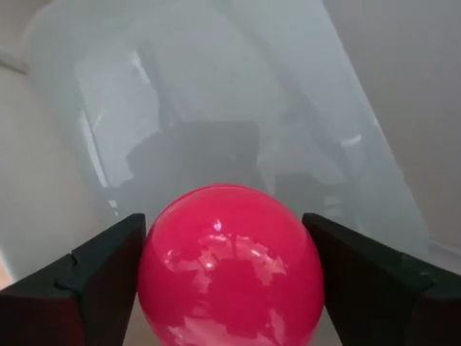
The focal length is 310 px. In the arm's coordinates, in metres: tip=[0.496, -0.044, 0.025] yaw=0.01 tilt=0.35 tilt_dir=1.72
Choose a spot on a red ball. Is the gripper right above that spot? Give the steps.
Red ball: pixel (230, 289)
Where the gripper would land: (228, 230)
Offset right in the picture: about 0.000 m
Offset up in the picture: about -0.009 m
Picture right, in the arm's axes = (cos(yaw), sin(yaw)) = (cos(0.01), sin(0.01)) = (1.000, 0.010)
Picture up, in the arm's axes = (-sin(yaw), cos(yaw)) = (-0.010, 1.000)
Move = offset right * picture right + offset up * picture up = 0.000 * (1.000, 0.010) + (-0.009) * (-0.010, 1.000) = (0.000, -0.009) m
New position = tip + move = (0.496, -0.044) + (0.000, -0.009) = (0.496, -0.053) m
Distance to move = sqrt(0.000^2 + (-0.009)^2) = 0.009 m
Lined up (within 0.02 m)? 0.009 < 0.02, so yes
